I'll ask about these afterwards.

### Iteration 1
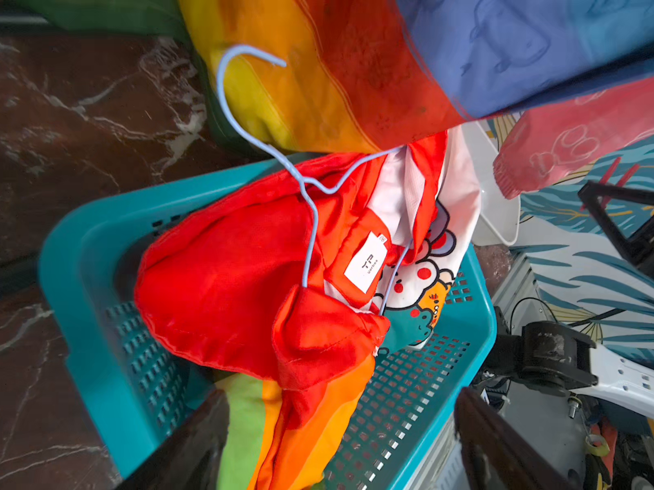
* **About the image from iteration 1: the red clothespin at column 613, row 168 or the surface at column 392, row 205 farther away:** the red clothespin at column 613, row 168

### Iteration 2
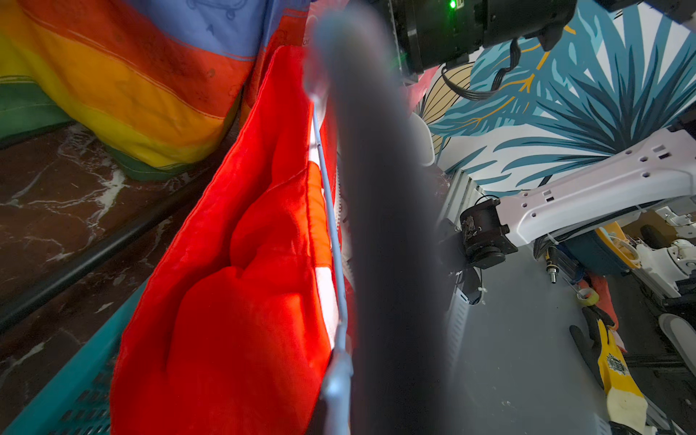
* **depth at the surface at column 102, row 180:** 30 centimetres
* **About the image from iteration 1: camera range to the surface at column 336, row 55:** 16 centimetres
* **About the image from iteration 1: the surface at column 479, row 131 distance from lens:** 50 centimetres

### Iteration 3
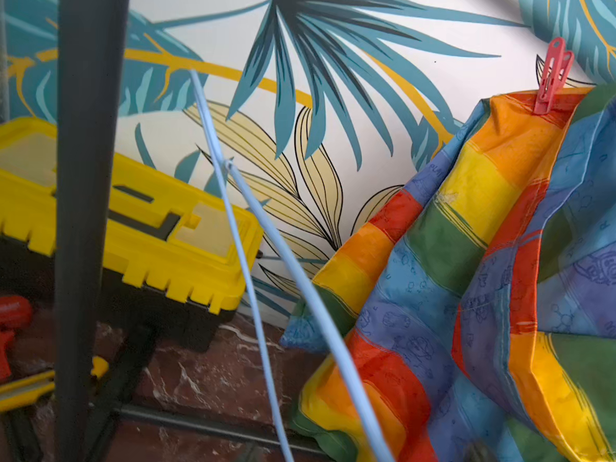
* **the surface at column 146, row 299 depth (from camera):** 51 centimetres
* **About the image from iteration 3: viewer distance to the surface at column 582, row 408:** 20 centimetres

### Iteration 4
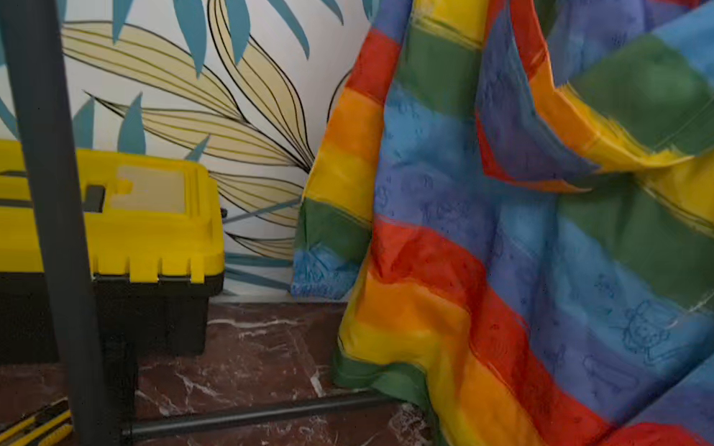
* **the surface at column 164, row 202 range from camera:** 55 centimetres
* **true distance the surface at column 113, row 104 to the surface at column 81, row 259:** 36 centimetres
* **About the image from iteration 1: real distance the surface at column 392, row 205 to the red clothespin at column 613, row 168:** 52 centimetres
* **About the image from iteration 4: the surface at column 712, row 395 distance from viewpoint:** 31 centimetres
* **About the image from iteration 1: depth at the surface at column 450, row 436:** 40 centimetres
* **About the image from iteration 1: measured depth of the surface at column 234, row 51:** 16 centimetres
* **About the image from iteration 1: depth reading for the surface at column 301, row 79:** 19 centimetres
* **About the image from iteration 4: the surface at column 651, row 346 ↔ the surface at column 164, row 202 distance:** 49 centimetres
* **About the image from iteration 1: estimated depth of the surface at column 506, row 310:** 56 centimetres
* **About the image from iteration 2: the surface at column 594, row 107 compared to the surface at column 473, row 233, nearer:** the surface at column 473, row 233
